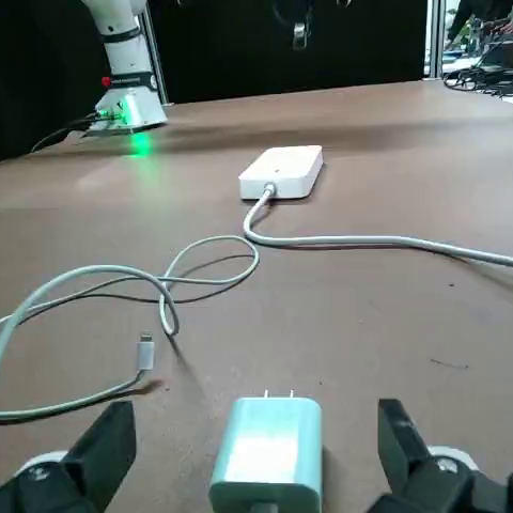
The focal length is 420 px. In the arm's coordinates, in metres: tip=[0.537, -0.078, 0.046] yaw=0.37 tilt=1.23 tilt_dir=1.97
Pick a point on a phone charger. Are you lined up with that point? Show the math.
Phone charger: at (267, 455)
Spot straight below the gripper: (266, 443)
Error right in the picture ~ 0.001 m
Error up in the picture ~ -0.005 m
Picture right, in the arm's axes = (cos(yaw), sin(yaw)) = (cos(0.37), sin(0.37)) = (0.932, 0.362)
Picture up, in the arm's axes = (-sin(yaw), cos(yaw)) = (-0.362, 0.932)
Move = error right * picture right + error up * picture up = 0.001 * (0.932, 0.362) + (-0.005) * (-0.362, 0.932) = (0.003, -0.004) m
Goal = tip + move = (0.537, -0.078) + (0.003, -0.004) = (0.540, -0.082) m
Distance to move = sqrt(0.003**2 + (-0.004)**2) = 0.005 m
Lined up (within 0.02 m)? 0.005 < 0.02, so yes
